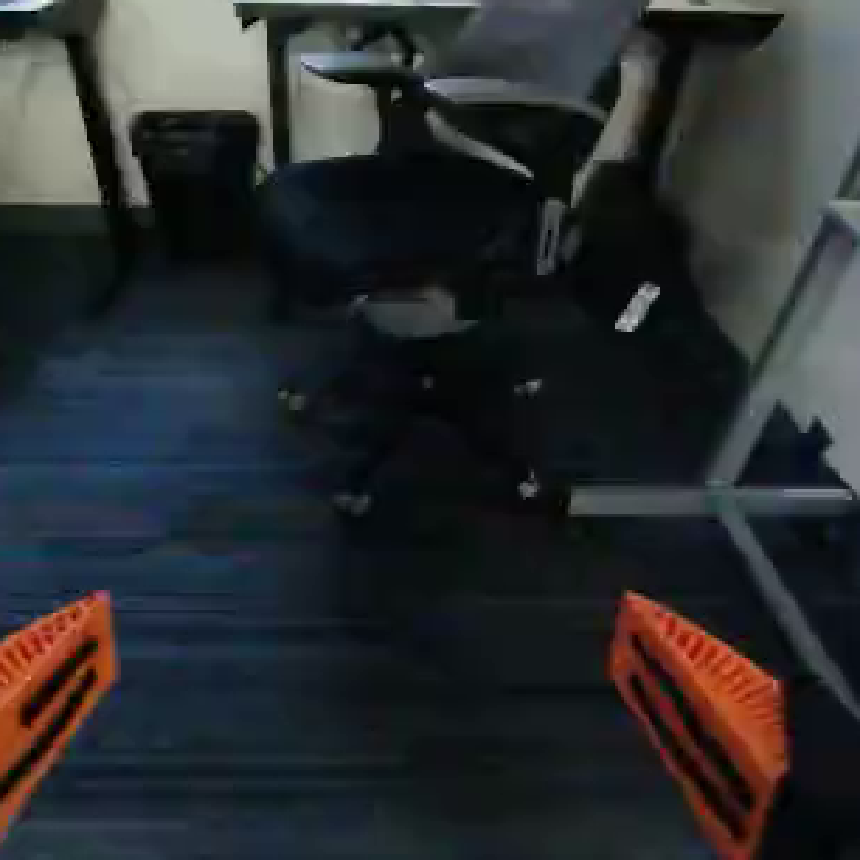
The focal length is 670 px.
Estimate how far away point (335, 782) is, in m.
0.954
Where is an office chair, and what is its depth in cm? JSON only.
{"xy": [397, 209], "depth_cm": 115.0}
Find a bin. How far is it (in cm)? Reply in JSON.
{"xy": [192, 181], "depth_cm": 201.3}
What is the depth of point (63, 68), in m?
2.005
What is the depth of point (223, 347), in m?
1.805
